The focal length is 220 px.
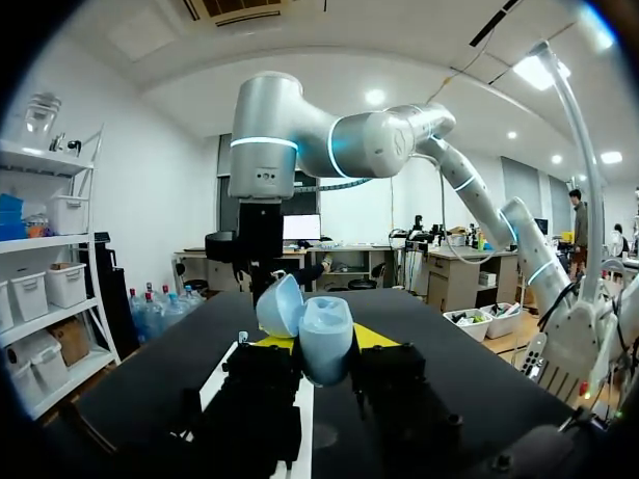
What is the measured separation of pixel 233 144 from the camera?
263 millimetres

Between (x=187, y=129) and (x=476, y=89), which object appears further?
(x=187, y=129)

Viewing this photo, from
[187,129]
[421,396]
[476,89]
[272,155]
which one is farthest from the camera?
[187,129]

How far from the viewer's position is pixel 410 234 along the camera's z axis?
1996 mm

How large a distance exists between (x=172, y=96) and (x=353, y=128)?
8.358 ft

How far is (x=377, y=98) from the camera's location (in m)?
2.03

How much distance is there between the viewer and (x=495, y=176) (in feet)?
9.43

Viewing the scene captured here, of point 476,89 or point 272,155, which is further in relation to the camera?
point 476,89

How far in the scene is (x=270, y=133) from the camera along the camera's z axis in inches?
9.78

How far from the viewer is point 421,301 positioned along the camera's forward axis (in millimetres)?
586

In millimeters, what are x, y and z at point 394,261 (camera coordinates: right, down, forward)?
(910, 264, 2552)

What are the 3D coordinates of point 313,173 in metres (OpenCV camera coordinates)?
(-0.010, -0.102, 0.325)

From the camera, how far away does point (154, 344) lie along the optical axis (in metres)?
0.32

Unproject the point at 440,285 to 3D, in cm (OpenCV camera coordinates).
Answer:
(105.8, 40.0, 168.9)

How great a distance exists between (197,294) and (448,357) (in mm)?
1947

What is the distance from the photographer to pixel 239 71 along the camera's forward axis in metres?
1.49

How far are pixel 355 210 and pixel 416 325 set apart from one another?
8.591 feet

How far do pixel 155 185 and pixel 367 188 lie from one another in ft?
9.04

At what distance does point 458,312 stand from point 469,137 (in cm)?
264.3

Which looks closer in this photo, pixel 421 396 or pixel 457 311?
pixel 421 396

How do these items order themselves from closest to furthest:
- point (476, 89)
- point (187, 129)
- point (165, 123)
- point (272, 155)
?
point (272, 155) < point (476, 89) < point (165, 123) < point (187, 129)

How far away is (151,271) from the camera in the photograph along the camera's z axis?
185.3 cm

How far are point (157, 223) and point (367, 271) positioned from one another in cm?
254.9
